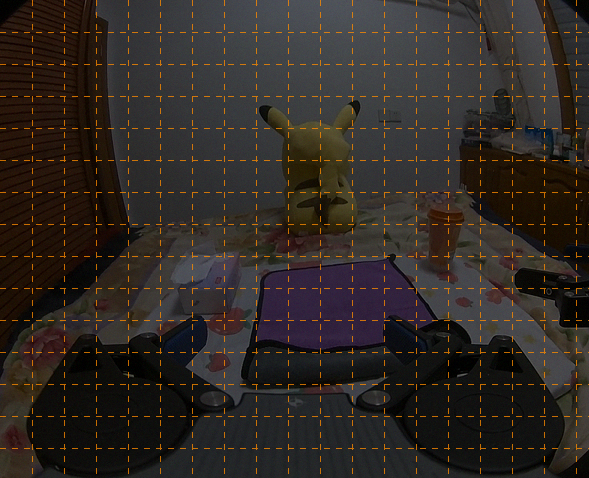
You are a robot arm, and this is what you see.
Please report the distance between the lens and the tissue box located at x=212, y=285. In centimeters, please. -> 46.6 centimeters
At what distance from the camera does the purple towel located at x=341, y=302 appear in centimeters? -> 48.3 centimeters
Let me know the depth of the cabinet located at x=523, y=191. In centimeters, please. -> 116.9 centimeters
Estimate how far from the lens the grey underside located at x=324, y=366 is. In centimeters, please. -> 32.2 centimeters
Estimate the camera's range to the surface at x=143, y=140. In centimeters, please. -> 162.4 centimeters
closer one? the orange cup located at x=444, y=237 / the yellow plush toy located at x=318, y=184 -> the orange cup
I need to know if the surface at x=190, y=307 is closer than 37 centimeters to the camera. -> nope
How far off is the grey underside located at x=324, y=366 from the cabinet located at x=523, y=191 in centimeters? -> 162.4 centimeters
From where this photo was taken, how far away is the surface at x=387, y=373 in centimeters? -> 31.8 centimeters
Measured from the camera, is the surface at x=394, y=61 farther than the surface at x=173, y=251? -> yep
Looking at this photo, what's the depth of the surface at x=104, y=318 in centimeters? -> 47.0 centimeters
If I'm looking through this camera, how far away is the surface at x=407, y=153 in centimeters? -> 178.9 centimeters
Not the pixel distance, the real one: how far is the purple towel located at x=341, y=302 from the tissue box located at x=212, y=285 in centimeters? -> 23.1 centimeters
